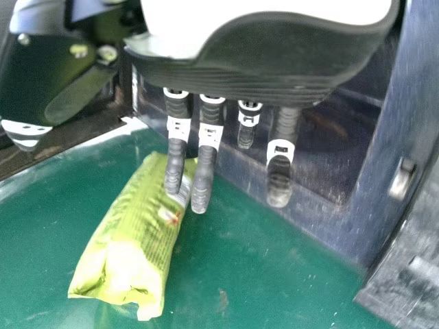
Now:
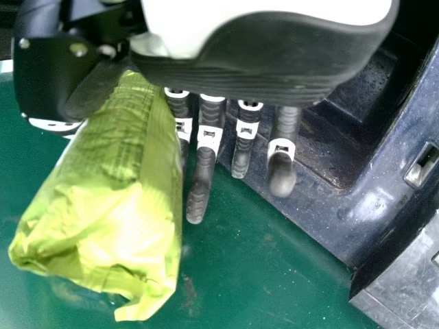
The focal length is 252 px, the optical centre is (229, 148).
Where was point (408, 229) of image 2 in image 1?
[392, 237]
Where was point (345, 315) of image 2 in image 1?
[357, 310]
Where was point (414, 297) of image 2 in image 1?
[403, 295]
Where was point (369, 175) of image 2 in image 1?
[359, 192]
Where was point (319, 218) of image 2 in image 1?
[330, 231]
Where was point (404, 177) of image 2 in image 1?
[388, 190]
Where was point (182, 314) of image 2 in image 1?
[218, 315]
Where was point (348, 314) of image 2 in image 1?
[360, 309]
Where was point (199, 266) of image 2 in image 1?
[232, 281]
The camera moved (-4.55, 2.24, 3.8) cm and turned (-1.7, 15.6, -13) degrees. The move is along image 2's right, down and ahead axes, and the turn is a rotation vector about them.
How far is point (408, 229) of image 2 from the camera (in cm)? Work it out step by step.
Match in image 1: (392, 237)
Lens distortion: too large to triangulate
Depth by eye ≈ 10.2 cm
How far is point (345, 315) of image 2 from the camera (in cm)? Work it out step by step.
Match in image 1: (357, 310)
Lens distortion: too large to triangulate
Depth by eye ≈ 11.6 cm
